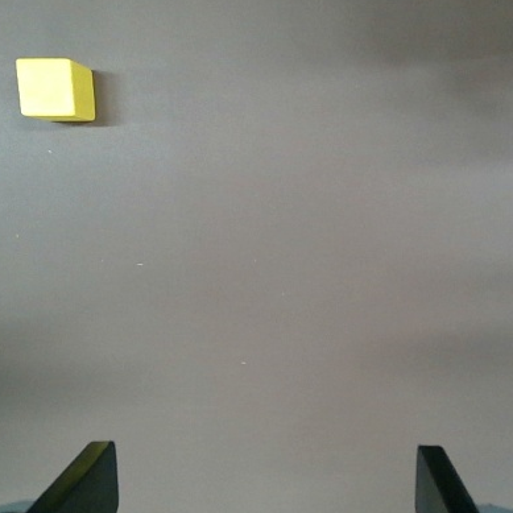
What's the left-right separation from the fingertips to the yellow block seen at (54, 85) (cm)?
It comes to 20.9 cm to the left.
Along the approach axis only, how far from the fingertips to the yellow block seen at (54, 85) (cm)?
About 31.3 cm, forward only.
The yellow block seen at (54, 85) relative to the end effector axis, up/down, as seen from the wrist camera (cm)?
Move 19.2 cm up.
